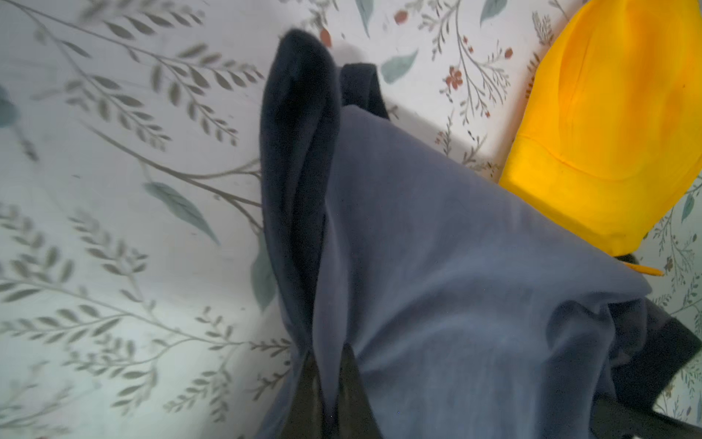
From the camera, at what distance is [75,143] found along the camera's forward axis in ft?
0.31

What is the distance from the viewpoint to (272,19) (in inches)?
4.67

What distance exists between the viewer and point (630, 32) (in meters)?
0.17

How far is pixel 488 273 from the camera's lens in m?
0.14

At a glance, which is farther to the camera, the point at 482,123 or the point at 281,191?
the point at 482,123

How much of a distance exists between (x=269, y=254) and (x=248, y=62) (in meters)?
0.09

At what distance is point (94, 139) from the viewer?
9.7 centimetres

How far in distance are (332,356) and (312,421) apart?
0.070 feet

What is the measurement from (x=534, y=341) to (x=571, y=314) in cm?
3.2

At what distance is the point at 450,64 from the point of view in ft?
0.50

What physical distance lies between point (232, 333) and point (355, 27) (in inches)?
6.26

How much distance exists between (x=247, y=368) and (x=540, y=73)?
0.24 metres

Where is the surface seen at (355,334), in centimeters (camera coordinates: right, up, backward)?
(0.1, -5.0, -11.6)

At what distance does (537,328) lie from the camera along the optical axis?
15.2cm

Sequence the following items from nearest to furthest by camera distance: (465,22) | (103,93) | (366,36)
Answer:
(103,93) < (366,36) < (465,22)

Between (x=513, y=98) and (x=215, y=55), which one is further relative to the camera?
(x=513, y=98)

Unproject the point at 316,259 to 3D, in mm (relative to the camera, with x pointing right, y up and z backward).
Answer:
(-16, -17, -109)

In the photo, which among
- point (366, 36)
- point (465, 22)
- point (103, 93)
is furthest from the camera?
point (465, 22)

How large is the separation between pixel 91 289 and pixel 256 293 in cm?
6.6

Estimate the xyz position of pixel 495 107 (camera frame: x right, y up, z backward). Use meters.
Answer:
(0.092, 0.067, -0.164)

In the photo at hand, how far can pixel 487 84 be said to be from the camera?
6.36 inches

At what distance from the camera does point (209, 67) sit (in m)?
0.11

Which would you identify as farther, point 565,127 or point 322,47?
point 565,127
